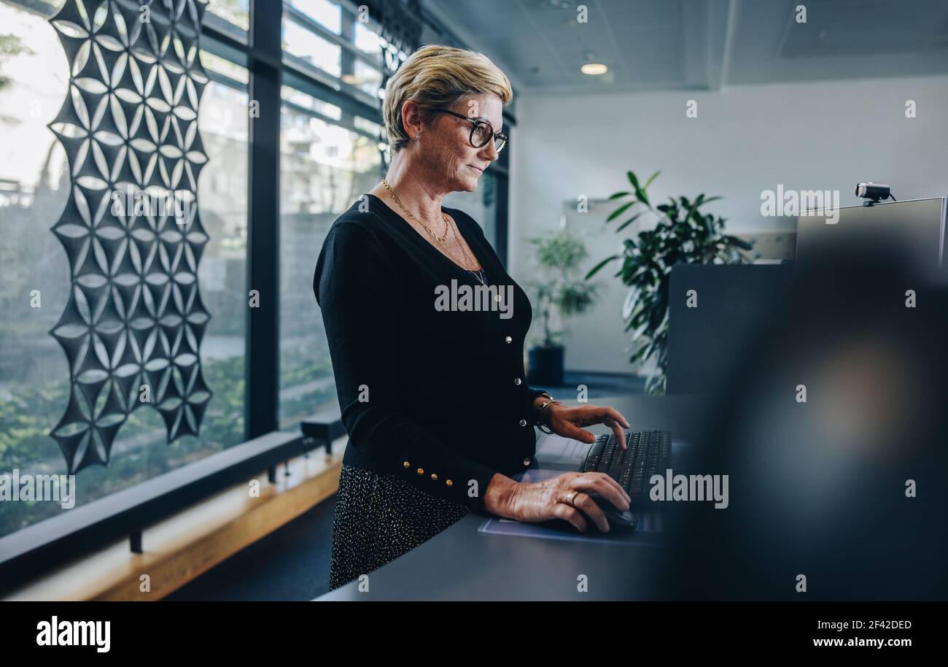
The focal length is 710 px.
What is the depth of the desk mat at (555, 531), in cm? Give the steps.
Endpoints: (489, 519), (658, 533)
True span ≈ 22.5 cm
Apparent span = √((658 − 489)² + (533 − 519)²) = 170 px
Depth = focal length × true span / apparent span = 710 × 22.5 / 170 = 94.0 cm
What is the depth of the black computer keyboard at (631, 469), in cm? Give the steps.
Endpoints: (581, 466), (669, 466)
True span ≈ 15.0 cm
Apparent span = 669 − 581 = 88 px
Depth = focal length × true span / apparent span = 710 × 15.0 / 88 = 121.0 cm
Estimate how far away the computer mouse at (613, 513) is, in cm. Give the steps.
Endpoints: (592, 499), (637, 520)
True span ≈ 6.4 cm
Apparent span = √((637 − 592)² + (520 − 499)²) = 50 px
Depth = focal length × true span / apparent span = 710 × 6.4 / 50 = 90.9 cm
